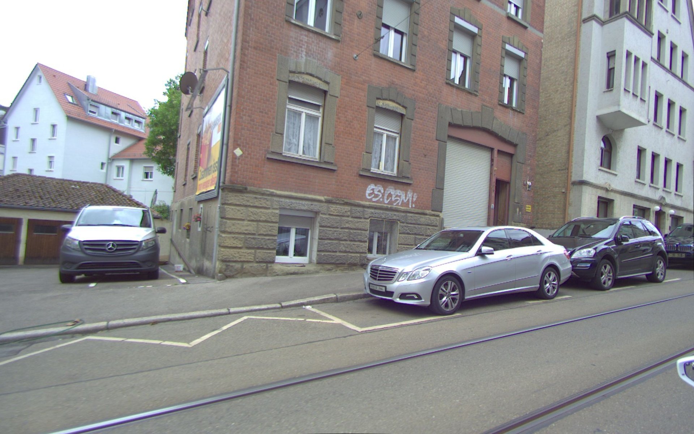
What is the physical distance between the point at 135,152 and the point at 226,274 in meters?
33.0

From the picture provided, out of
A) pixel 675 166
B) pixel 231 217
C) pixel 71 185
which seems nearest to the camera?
pixel 231 217

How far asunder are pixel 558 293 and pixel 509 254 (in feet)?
6.39

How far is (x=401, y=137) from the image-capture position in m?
10.7

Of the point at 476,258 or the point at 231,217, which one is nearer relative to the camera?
the point at 476,258

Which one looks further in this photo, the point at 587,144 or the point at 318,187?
the point at 587,144

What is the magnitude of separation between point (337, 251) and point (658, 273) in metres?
9.16

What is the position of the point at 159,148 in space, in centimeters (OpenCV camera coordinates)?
(-1498, -542, 2810)

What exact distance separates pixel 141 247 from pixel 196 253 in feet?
9.04

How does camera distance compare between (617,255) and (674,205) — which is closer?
(617,255)

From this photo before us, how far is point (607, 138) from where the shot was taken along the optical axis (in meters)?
17.3

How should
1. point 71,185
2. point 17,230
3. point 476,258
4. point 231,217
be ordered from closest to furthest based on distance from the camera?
1. point 476,258
2. point 231,217
3. point 17,230
4. point 71,185

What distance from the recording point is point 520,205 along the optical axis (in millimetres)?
13597

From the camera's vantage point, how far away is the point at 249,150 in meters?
8.25

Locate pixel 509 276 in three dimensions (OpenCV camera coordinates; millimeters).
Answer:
(2988, 1029, 6669)

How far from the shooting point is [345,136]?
9.58m

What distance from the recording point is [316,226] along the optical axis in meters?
9.18

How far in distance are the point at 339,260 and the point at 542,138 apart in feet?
44.1

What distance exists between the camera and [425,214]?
1103cm

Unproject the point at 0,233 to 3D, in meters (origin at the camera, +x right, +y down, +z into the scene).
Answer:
(-14.98, 0.57, 15.26)

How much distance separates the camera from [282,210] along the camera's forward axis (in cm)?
892

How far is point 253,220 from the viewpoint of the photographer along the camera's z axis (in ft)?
27.3

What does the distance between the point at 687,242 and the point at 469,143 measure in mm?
8756
